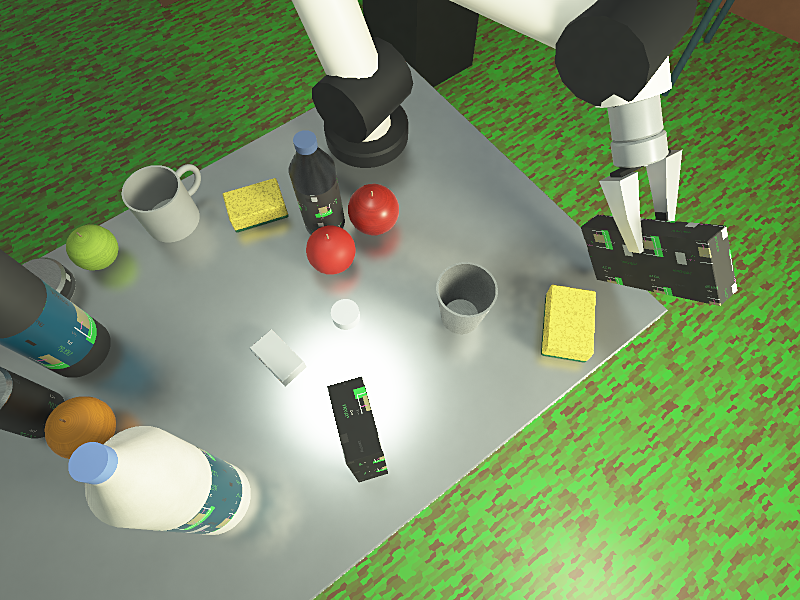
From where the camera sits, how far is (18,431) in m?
0.69

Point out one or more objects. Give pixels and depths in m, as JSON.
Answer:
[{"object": "box", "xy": [357, 429], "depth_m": 0.563}, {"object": "bottle", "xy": [160, 483], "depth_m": 0.467}]

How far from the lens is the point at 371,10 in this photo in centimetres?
205.8

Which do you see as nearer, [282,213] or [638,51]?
[638,51]

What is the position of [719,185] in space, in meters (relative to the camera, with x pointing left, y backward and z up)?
(-1.164, -1.972, 0.417)

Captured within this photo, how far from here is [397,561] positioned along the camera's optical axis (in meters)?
1.46

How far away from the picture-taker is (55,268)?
803mm

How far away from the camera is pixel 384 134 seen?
2.968 ft

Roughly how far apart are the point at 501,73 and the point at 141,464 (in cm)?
215.5

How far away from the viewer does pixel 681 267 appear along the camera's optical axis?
666 mm

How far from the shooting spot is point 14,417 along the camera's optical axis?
2.158ft

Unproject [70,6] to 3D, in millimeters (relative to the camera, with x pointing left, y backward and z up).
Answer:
(1470, -2415, 1309)

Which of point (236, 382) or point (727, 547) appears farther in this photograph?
point (727, 547)

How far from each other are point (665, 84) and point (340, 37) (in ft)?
1.39

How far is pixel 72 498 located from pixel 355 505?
367 millimetres

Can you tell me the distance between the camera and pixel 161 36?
7.640ft

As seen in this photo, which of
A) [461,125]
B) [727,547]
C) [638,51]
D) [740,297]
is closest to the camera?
[638,51]

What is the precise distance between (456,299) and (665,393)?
1.15 meters
